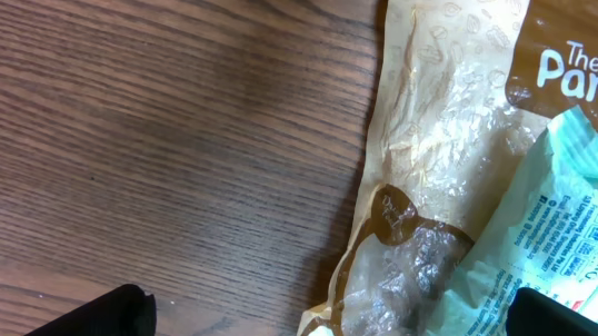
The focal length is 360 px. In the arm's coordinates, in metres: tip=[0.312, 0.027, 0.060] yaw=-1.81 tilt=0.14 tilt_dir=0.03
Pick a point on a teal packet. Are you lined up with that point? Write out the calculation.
Teal packet: at (582, 220)
Where the gripper would land: (325, 204)
Offset right in the image ≈ 0.067 m
Offset up in the image ≈ 0.024 m (measured in the arm's xy plane; from this camera angle, the point appears below the landing spot)
Image right, in the arm's axes = (cos(yaw), sin(yaw)) = (cos(-1.81), sin(-1.81)) = (-0.237, -0.972)
Image up, in the arm's axes = (-sin(yaw), cos(yaw)) = (0.972, -0.237)
Move = offset right × image right + offset up × image up = 0.067 × (-0.237, -0.972) + 0.024 × (0.972, -0.237) = (0.007, -0.071) m
New position = tip + move = (0.312, 0.027) + (0.007, -0.071) = (0.319, -0.044) m
Distance to move = √(0.007² + (-0.071)²) = 0.071 m
Lined up (within 0.02 m)? 0.071 ≥ 0.02, so no
